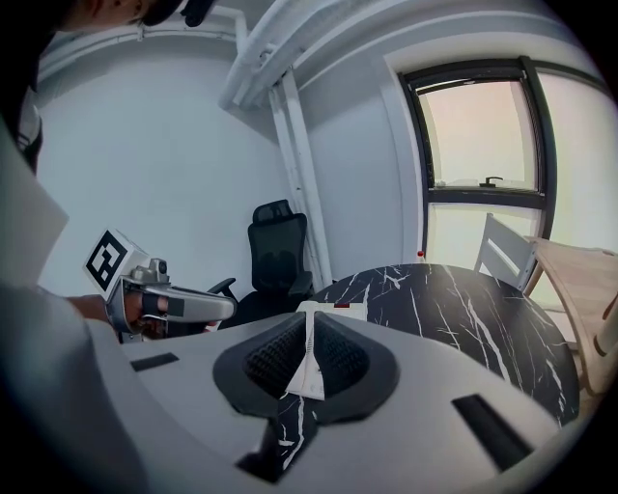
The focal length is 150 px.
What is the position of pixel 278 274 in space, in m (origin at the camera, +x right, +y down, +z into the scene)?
(-0.253, 0.249, 1.077)

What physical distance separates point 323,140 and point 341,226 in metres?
0.706

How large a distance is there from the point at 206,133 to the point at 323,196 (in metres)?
1.124

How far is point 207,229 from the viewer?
3.202 feet

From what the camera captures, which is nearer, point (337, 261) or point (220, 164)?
point (220, 164)

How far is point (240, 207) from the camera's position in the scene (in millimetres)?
1144

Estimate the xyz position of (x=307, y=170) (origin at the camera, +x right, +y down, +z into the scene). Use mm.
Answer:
(-32, -504, 970)

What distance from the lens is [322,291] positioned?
50.3cm

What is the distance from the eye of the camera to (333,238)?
131.2cm

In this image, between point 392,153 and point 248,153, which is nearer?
point 392,153

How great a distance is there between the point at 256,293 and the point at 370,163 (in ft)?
4.021

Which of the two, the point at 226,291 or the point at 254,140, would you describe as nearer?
the point at 226,291

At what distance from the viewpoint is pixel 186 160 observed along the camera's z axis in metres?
0.809

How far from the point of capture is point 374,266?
110.2 cm

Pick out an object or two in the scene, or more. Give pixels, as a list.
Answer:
- telephone [327, 311]

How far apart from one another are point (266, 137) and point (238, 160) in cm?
40.7

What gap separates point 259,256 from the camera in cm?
112.4

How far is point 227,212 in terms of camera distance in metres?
1.071
